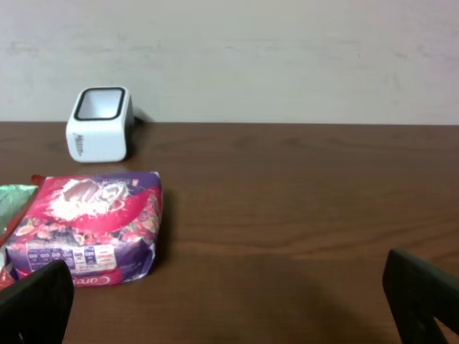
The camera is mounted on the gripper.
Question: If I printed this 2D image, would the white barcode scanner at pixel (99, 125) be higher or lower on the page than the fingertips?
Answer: higher

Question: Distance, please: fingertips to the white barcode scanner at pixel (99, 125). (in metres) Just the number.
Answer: 0.420

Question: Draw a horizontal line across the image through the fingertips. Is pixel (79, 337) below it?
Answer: yes

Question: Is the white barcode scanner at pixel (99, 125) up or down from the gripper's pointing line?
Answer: down

